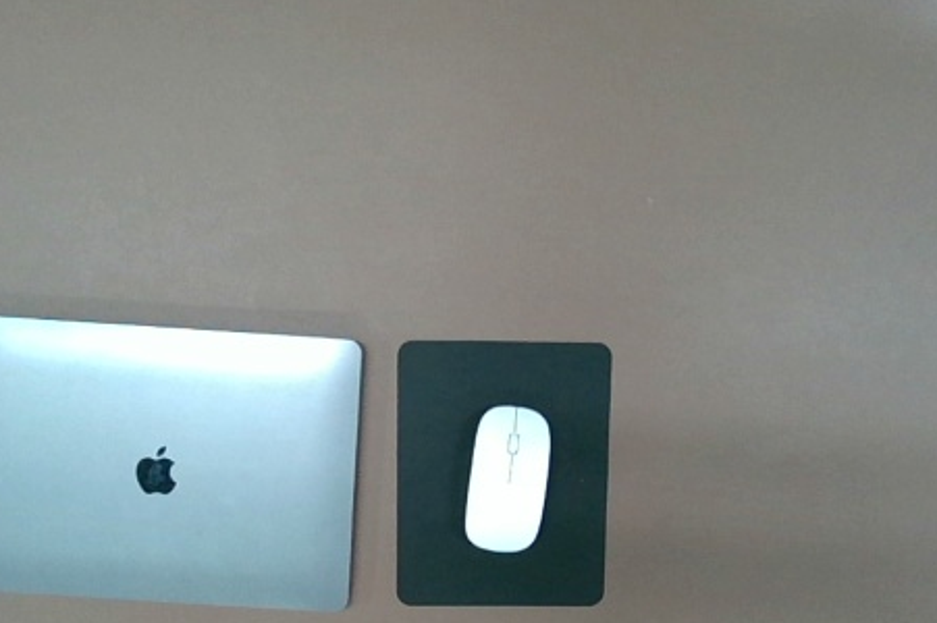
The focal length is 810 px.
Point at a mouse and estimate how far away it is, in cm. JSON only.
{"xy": [514, 441], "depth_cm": 60.2}
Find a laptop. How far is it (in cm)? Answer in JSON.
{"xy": [140, 462], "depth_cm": 60.8}
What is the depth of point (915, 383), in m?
0.634
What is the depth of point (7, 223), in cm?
59.4
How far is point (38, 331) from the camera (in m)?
0.597
